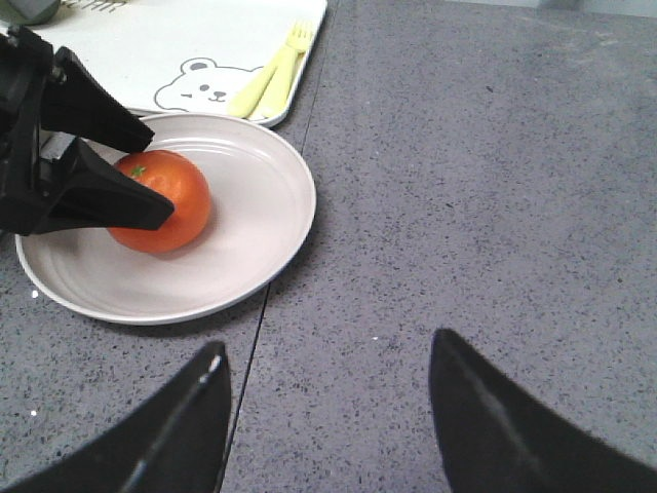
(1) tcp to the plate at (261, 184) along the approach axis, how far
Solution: 0.285 m
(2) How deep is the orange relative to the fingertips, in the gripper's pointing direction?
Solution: 0.227 m
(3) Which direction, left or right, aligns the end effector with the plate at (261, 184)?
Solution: left
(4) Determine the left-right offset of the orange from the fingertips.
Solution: left 0.106 m
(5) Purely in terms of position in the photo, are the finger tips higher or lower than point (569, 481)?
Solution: higher
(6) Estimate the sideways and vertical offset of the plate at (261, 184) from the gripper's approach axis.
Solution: left 0.052 m; down 0.030 m
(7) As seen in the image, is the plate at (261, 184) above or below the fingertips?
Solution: above
